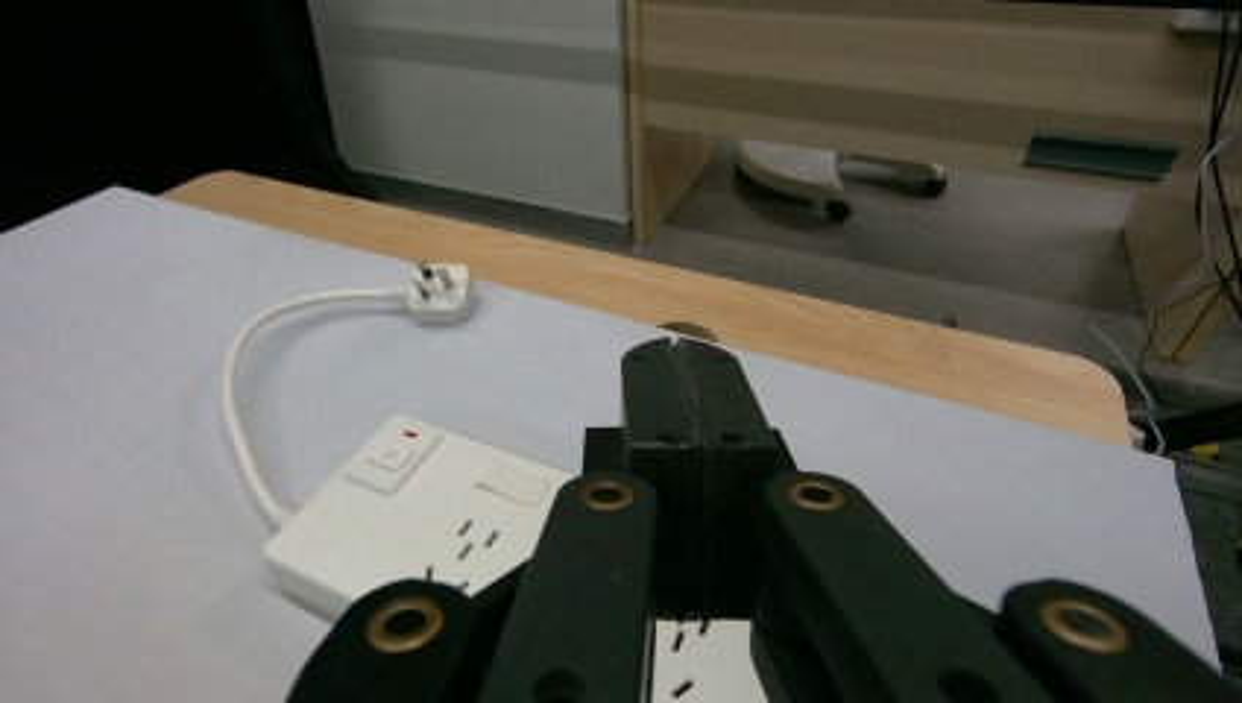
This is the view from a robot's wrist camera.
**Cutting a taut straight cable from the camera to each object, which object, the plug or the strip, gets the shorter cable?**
the strip

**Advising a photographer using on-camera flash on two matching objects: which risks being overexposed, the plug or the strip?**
the strip

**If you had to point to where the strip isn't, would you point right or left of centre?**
right

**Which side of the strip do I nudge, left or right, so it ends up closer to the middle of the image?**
left

